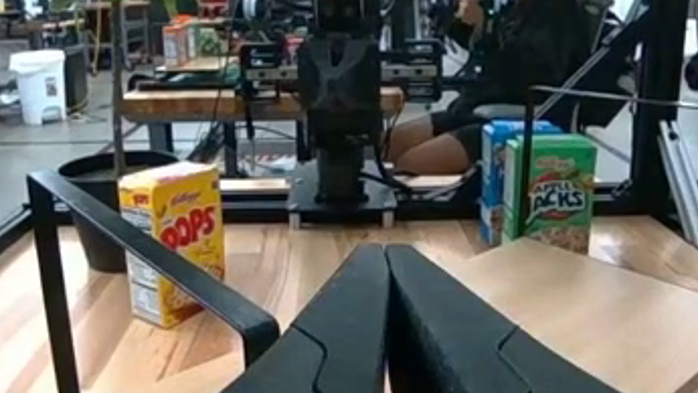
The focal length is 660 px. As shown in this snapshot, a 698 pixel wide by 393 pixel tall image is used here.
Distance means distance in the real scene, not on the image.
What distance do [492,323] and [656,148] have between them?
0.761 metres

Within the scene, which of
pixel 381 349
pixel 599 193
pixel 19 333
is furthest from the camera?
pixel 599 193

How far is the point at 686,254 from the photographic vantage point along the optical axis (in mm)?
674

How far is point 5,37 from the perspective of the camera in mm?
5147

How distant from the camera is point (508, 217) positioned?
0.639 metres

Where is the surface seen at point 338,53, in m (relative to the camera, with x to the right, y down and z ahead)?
(-0.010, -0.134, 0.607)

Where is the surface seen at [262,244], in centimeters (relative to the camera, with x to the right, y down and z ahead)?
(-9.4, 5.0, 70.8)

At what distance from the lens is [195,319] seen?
0.554 metres

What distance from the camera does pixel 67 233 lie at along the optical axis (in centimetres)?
75.2

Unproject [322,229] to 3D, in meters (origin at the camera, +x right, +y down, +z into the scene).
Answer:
(-0.030, 0.037, 0.753)

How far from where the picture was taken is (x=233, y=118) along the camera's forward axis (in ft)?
5.685

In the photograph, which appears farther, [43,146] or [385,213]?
[43,146]

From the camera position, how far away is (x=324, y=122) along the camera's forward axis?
0.741 m

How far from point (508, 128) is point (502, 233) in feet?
0.351

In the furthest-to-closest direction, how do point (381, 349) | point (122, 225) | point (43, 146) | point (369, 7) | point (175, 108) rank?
point (43, 146) → point (175, 108) → point (369, 7) → point (122, 225) → point (381, 349)

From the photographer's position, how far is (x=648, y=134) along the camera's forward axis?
75.6 cm

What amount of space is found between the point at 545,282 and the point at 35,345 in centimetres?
39.8

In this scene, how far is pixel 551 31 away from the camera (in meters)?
1.920

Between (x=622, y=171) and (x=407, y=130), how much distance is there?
4.006 ft

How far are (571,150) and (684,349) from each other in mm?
234

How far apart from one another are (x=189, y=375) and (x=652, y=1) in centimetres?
61.7

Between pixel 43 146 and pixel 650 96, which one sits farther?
pixel 43 146

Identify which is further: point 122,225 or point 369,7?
point 369,7
